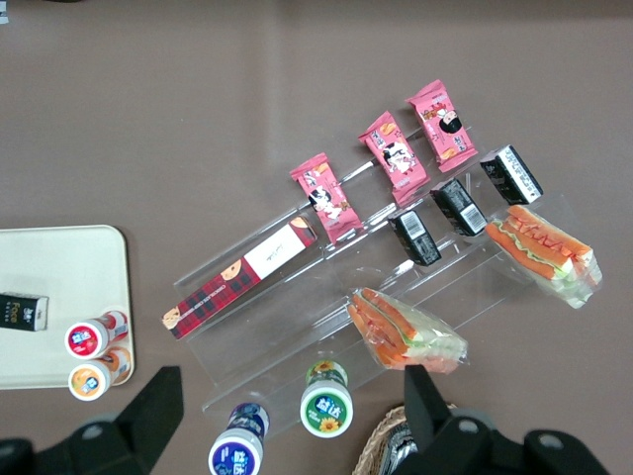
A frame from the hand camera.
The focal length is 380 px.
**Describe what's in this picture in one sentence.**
A clear tiered stand on a brownish surface holds packaged snacks, small black boxes and wrapped sandwiches, with a pale tray and some small canisters nearby and black gripper fingers at the bottom edge.

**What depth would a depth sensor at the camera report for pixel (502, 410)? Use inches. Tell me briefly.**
The camera's distance to pixel (502, 410) comes out to 24.5 inches.

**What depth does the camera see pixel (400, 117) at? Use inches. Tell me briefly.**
The range from the camera to pixel (400, 117) is 23.7 inches.

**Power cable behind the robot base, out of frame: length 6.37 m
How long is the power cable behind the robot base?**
6.37 m

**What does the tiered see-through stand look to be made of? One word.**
Plastic

